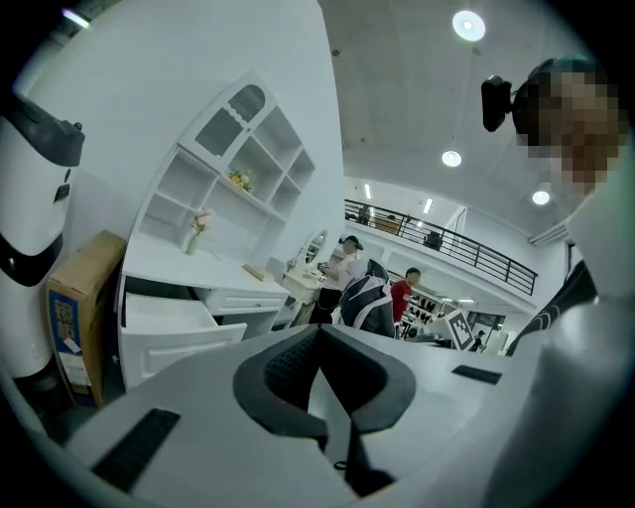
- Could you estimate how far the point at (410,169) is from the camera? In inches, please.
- ~143.3 inches
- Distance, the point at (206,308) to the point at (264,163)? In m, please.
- ~1.124 meters
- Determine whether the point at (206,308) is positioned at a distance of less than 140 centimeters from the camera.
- yes
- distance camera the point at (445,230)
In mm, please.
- ~3814 millimeters
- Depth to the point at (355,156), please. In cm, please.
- ~419.0 centimeters
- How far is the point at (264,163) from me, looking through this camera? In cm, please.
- ~108.2 centimeters
